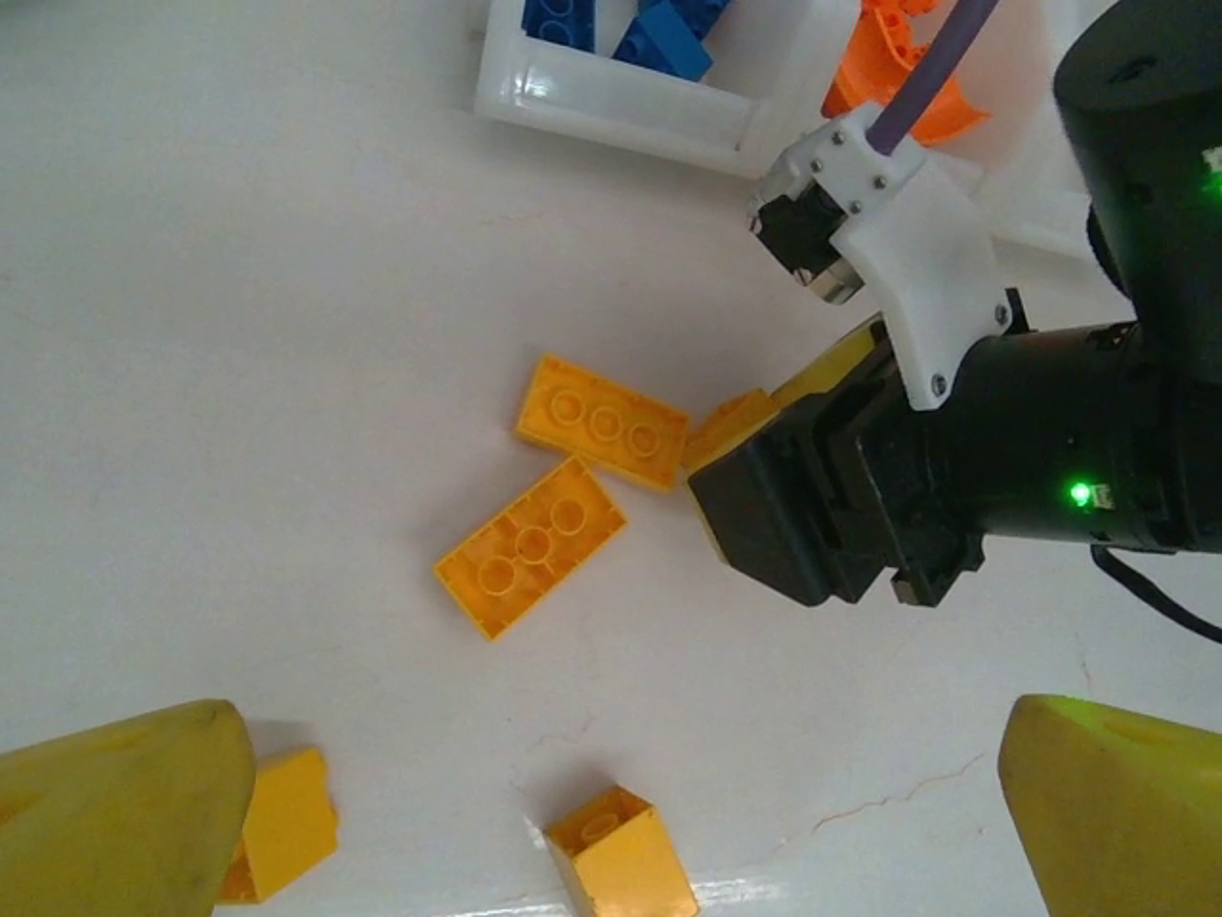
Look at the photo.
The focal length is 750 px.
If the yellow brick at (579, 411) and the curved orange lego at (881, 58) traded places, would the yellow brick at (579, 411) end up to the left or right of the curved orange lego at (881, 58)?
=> right
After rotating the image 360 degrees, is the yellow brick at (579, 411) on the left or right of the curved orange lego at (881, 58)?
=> left
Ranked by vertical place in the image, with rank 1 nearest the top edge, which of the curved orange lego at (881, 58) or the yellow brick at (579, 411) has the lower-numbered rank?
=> the curved orange lego
